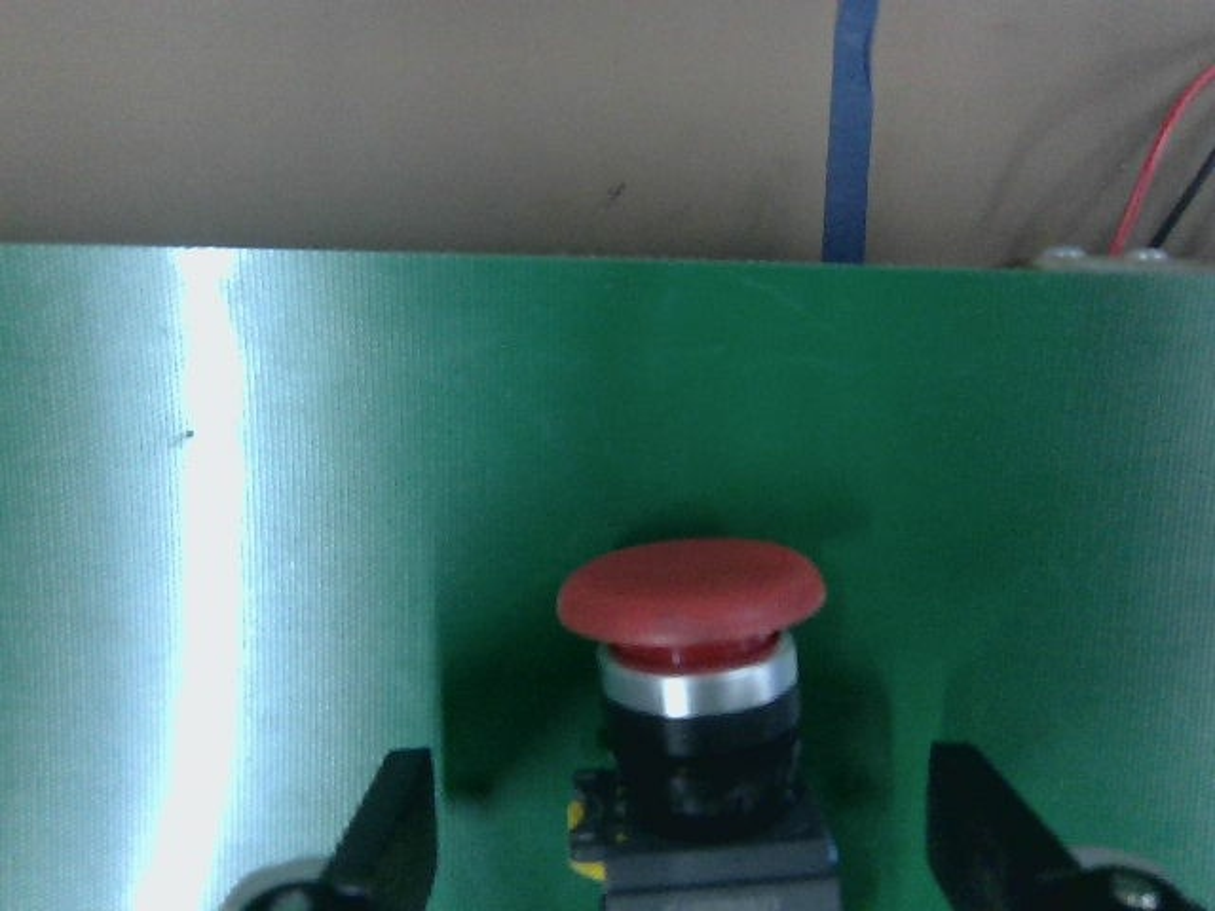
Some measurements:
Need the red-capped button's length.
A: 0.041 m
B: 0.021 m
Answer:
A: 0.041 m
